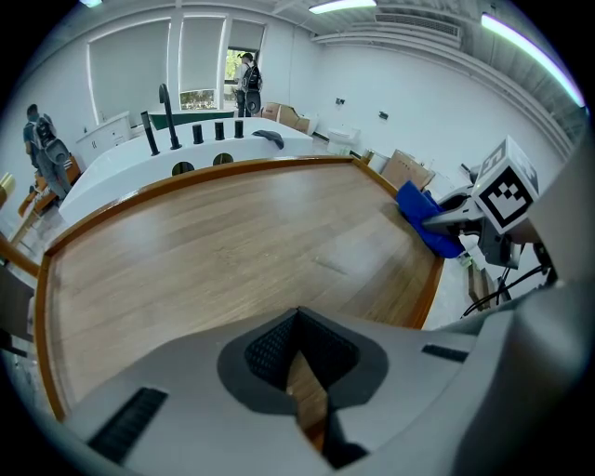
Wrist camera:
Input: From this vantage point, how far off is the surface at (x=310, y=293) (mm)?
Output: 119 mm.
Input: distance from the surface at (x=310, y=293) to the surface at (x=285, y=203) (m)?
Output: 0.113 m.
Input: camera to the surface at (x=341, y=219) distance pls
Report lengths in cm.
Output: 18.2 cm.
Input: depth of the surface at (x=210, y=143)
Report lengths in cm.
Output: 50.5 cm.
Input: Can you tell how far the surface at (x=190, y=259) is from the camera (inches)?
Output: 4.3 in.
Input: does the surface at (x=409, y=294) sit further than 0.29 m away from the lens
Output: No.
